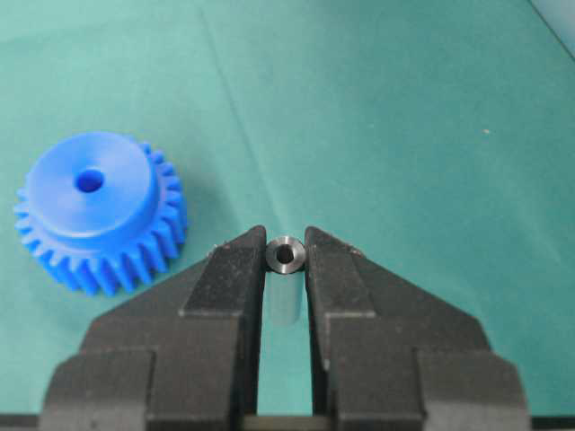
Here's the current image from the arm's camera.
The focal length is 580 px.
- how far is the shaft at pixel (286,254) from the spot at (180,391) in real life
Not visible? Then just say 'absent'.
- 0.071 m.
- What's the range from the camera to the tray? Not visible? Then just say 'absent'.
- absent
